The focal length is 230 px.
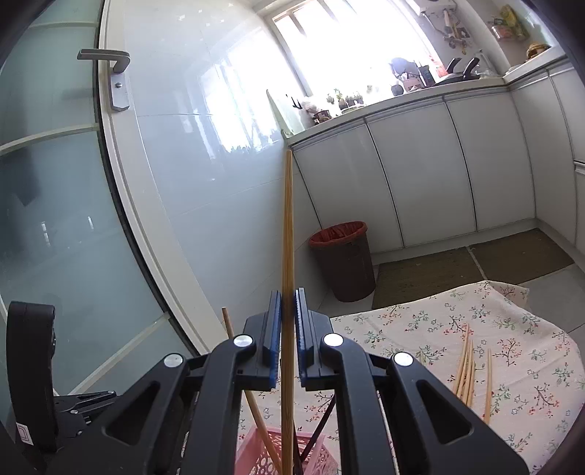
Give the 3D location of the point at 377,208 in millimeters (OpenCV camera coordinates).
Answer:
(421, -162, 1001)

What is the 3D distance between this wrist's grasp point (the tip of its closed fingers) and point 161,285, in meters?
0.287

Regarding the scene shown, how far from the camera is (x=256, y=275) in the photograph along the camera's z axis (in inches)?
27.82

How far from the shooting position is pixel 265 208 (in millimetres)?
811

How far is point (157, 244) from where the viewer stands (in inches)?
13.17

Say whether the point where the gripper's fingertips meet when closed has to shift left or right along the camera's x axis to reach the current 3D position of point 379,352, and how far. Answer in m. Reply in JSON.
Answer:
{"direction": "right", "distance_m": 0.149}

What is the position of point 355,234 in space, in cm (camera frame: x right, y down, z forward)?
(25.8, -3.2, 83.6)

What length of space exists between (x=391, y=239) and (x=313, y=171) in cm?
50.9

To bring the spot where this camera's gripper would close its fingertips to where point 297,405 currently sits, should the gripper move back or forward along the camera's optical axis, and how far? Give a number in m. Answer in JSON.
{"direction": "forward", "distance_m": 0.154}

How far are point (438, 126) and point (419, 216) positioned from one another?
435 millimetres

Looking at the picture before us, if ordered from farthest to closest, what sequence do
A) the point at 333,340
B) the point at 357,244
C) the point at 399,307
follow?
the point at 357,244 > the point at 399,307 > the point at 333,340

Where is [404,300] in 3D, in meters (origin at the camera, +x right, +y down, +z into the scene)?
(0.456, 0.229, 0.777)

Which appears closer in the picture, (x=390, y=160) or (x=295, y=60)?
(x=390, y=160)

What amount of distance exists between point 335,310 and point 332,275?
0.517ft

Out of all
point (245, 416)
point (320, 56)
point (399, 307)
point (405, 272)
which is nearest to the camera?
point (245, 416)

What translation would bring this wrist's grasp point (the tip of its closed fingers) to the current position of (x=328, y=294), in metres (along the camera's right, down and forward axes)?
(0.197, 0.218, 0.939)

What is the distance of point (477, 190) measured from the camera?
2.413ft

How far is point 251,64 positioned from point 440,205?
1.200 metres

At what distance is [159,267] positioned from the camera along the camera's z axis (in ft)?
1.080

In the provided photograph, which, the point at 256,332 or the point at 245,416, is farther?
the point at 245,416

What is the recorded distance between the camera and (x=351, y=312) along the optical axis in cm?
87.9

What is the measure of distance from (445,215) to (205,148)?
1.026m

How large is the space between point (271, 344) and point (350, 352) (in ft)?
0.094

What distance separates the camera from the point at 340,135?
94.1 cm

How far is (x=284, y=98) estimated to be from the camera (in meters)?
1.160

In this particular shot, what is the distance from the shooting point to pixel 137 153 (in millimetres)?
317

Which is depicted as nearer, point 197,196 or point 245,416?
point 245,416
